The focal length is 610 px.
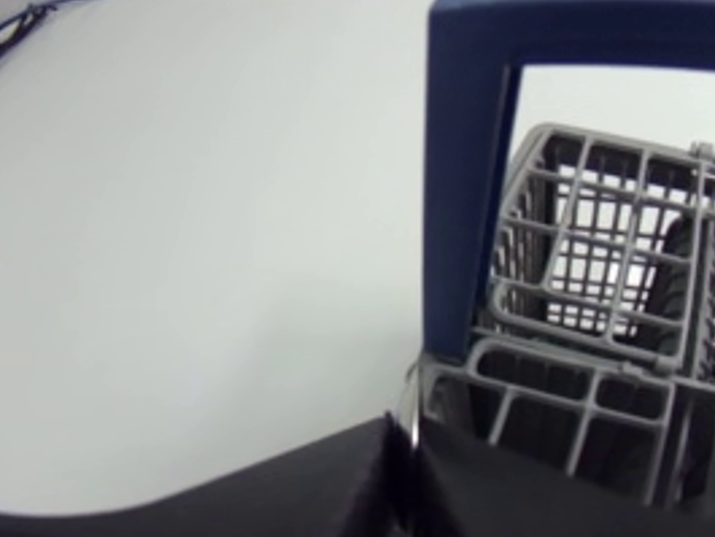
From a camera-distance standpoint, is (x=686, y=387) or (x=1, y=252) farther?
(x=1, y=252)

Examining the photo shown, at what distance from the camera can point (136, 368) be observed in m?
0.296

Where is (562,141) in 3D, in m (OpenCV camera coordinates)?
(0.058, -0.036, 0.164)

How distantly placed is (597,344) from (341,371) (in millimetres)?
161

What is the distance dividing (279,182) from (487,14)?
0.981ft

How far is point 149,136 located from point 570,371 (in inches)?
14.31

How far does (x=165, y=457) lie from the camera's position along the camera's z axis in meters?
0.263

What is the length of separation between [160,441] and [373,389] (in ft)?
0.340

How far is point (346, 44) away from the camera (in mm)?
430

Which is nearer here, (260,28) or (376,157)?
(376,157)

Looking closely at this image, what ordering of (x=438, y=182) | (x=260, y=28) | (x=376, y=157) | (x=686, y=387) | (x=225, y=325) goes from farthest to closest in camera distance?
(x=260, y=28), (x=376, y=157), (x=225, y=325), (x=686, y=387), (x=438, y=182)

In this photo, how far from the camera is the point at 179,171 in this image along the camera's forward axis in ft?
1.248

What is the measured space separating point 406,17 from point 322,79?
9.1 centimetres

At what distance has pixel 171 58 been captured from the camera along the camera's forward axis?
473 mm

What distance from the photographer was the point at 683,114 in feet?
1.075

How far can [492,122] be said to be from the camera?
0.243 feet

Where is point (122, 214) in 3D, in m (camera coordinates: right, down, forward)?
(-0.149, -0.034, 0.368)

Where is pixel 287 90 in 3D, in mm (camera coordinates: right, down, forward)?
(-49, -123, 409)

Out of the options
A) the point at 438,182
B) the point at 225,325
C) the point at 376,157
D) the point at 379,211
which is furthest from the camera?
the point at 376,157

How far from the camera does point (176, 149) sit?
395 millimetres

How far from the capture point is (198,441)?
266 mm

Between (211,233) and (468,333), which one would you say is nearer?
(468,333)

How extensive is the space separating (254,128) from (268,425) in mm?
206
